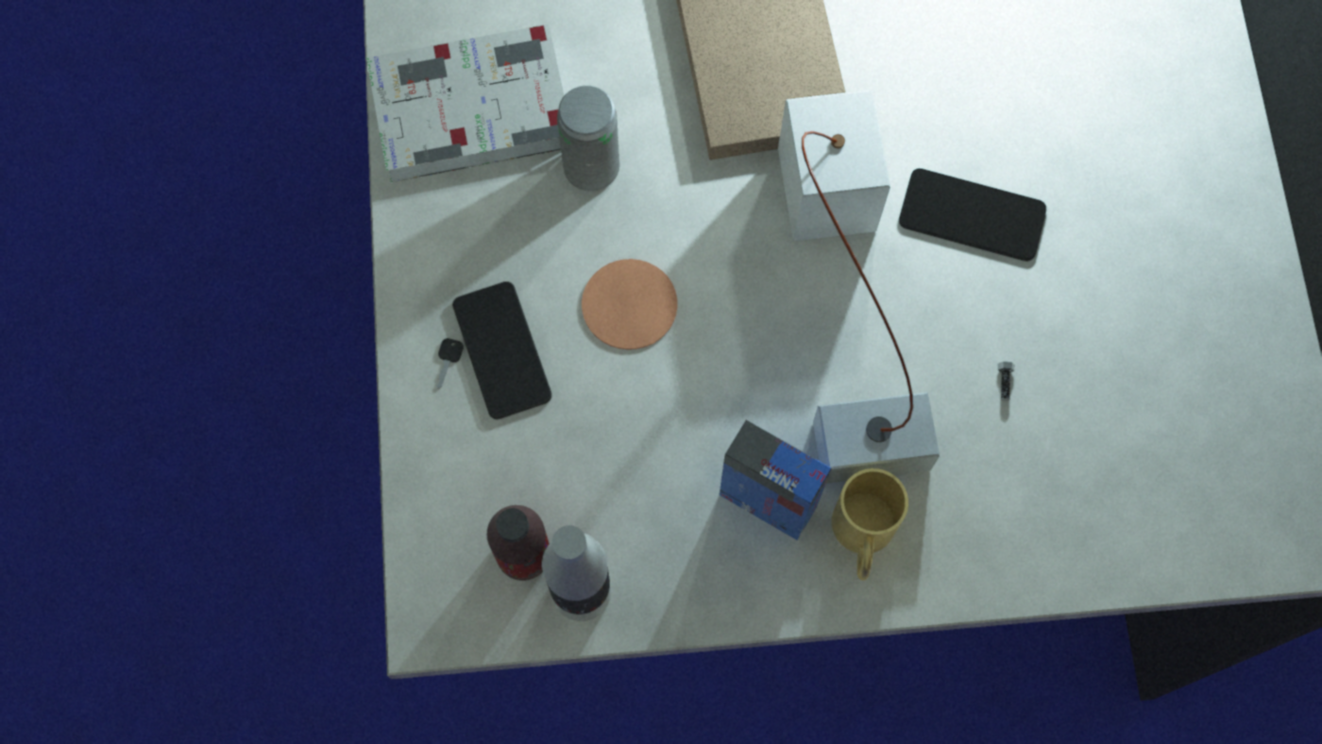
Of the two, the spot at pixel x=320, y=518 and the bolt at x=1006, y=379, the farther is the spot at pixel x=320, y=518.
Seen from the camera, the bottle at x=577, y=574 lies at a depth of 1.46 m.
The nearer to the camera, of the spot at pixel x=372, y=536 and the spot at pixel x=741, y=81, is the spot at pixel x=741, y=81.
